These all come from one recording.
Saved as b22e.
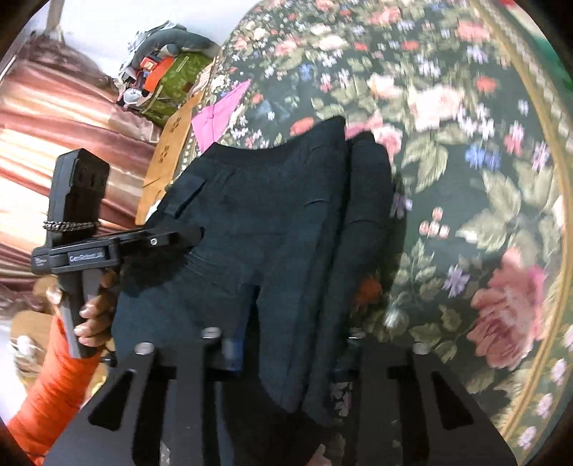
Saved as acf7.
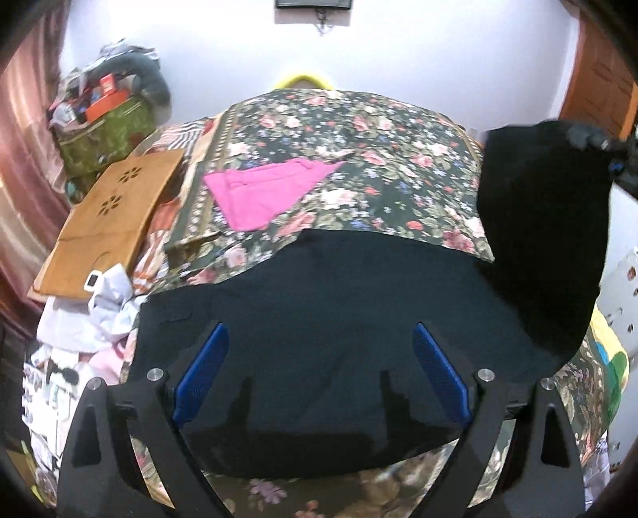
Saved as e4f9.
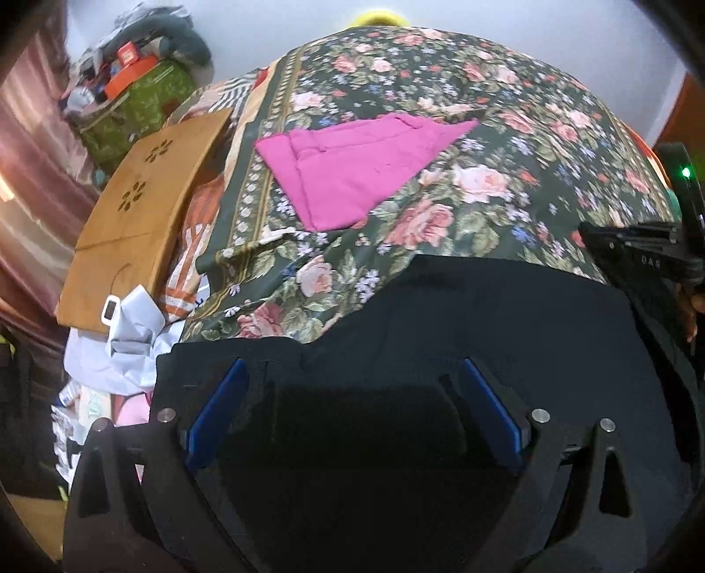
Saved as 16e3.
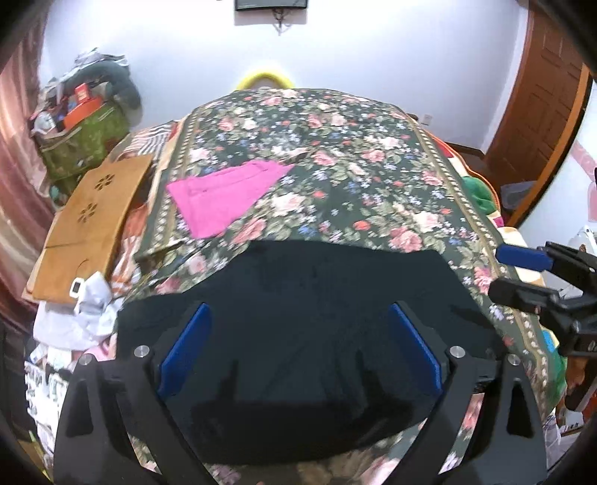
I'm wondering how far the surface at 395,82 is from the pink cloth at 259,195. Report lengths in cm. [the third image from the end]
137.9 centimetres
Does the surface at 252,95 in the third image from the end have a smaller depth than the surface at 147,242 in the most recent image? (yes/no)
no
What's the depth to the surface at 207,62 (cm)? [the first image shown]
122.8 centimetres
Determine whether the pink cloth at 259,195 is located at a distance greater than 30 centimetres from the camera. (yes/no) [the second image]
yes
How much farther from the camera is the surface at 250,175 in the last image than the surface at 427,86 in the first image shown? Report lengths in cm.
37.3 centimetres
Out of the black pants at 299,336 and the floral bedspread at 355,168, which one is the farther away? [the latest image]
the floral bedspread
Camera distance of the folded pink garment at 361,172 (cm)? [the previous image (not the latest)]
30.1 centimetres
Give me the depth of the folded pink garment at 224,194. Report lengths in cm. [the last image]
45.1 centimetres
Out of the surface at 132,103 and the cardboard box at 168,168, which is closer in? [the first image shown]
the cardboard box at 168,168
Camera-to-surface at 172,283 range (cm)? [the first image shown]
17.1 centimetres
